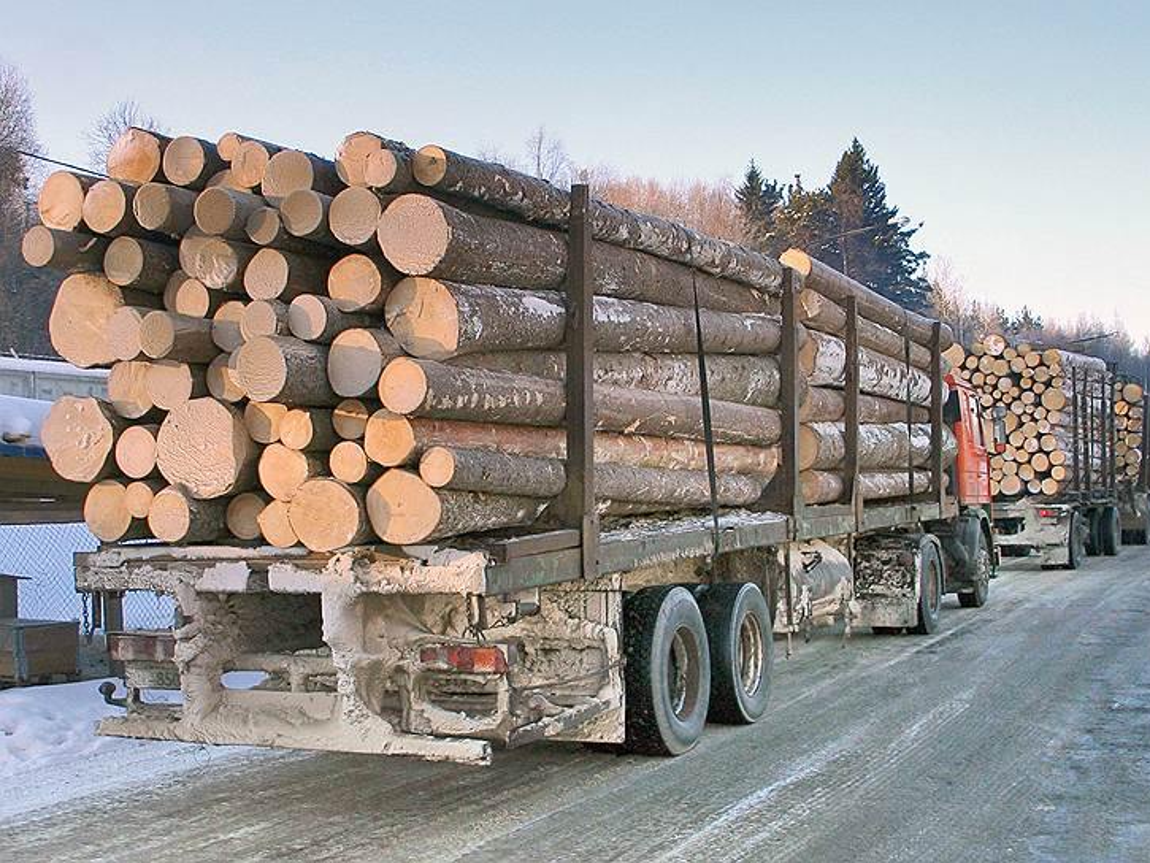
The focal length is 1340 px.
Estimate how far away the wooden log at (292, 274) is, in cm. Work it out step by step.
Edge pixels: (244, 270), (325, 283)
Real span ≈ 37.0 cm
Span in pixels = √((325 - 244)² + (283 - 270)²) = 82 px
Depth = focal length · real span / span in pixels = 1340 · 37.0 / 82 = 604.6 cm
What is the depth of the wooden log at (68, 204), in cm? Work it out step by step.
Edge pixels: (73, 171), (52, 228)
Real span ≈ 27.9 cm
Span in pixels = √((73 - 52)² + (228 - 171)²) = 61 px
Depth = focal length · real span / span in pixels = 1340 · 27.9 / 61 = 612.9 cm
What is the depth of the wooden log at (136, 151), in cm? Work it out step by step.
Edge pixels: (142, 128), (128, 182)
Real span ≈ 26.2 cm
Span in pixels = √((142 - 128)² + (182 - 128)²) = 56 px
Depth = focal length · real span / span in pixels = 1340 · 26.2 / 56 = 626.9 cm
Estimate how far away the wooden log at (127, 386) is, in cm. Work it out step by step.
Edge pixels: (130, 361), (130, 419)
Real span ≈ 27.3 cm
Span in pixels = 419 - 361 = 58 px
Depth = focal length · real span / span in pixels = 1340 · 27.3 / 58 = 630.7 cm
